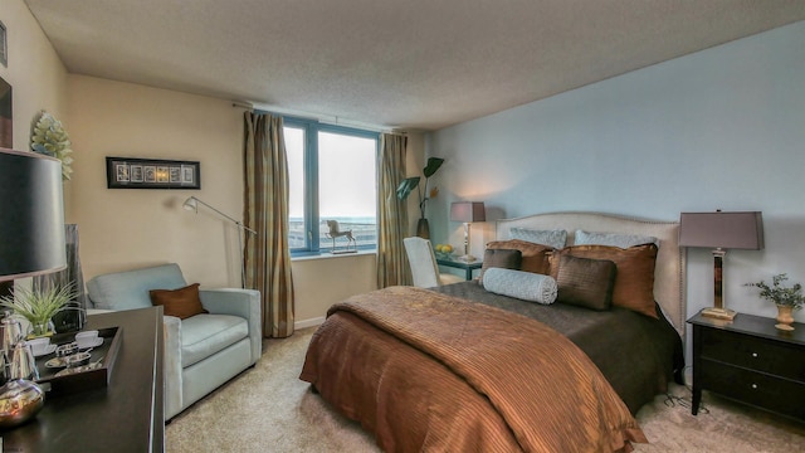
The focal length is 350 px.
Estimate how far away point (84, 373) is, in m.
0.97
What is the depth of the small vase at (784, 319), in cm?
205.5
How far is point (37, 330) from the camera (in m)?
1.32
